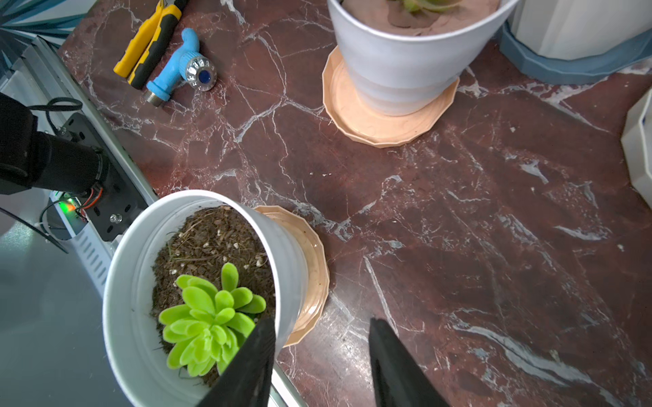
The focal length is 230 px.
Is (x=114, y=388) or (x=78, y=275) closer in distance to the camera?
(x=114, y=388)

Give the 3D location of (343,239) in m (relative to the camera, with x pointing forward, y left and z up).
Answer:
(0.244, -0.025, -0.039)

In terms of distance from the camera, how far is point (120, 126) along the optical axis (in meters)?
0.340

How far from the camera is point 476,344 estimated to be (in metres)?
0.205

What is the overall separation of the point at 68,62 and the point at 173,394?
1.731 ft

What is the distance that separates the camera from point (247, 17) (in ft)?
1.031

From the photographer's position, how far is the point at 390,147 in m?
0.246

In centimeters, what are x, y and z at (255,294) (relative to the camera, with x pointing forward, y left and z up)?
(16.3, 4.6, -6.3)

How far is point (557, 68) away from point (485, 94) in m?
0.057

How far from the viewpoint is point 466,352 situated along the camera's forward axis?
0.674ft

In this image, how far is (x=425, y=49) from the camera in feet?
0.446

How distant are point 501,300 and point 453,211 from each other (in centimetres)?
8.2

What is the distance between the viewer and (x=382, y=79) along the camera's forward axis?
17.6 cm

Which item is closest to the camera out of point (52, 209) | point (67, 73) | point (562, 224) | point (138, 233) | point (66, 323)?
point (138, 233)

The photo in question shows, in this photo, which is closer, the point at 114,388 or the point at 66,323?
the point at 114,388

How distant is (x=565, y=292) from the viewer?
0.643ft

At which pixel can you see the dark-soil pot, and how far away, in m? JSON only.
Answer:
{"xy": [126, 299], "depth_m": 0.162}

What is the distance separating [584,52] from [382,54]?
196mm
